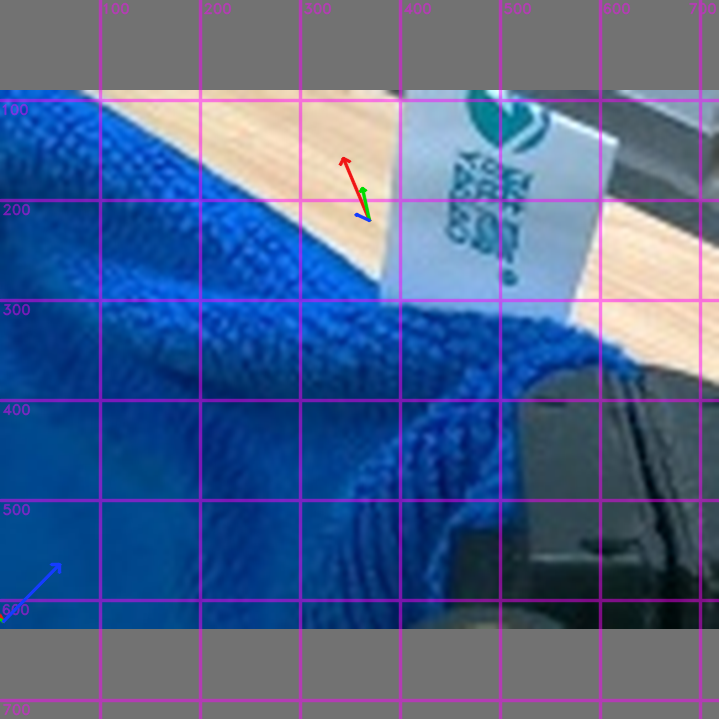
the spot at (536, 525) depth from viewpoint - 8 cm.
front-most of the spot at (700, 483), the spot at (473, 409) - The spot at (700, 483).
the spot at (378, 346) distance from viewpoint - 12 cm.
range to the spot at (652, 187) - 164 cm.
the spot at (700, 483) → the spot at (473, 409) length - 3 cm.
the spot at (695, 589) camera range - 8 cm.
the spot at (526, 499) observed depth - 8 cm.
